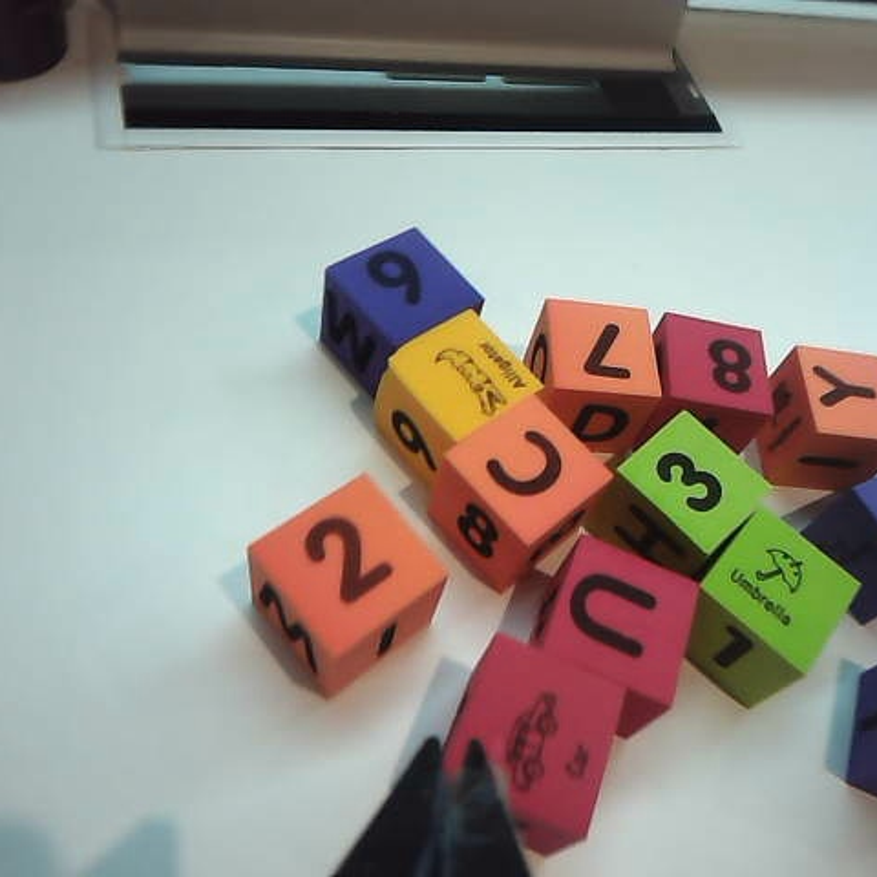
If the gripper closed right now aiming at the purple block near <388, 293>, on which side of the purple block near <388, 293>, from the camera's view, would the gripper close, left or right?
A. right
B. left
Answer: A
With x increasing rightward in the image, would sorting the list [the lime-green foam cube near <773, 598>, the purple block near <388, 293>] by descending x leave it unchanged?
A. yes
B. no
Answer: A
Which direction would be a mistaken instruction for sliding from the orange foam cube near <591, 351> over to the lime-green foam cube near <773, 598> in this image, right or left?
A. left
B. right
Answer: A
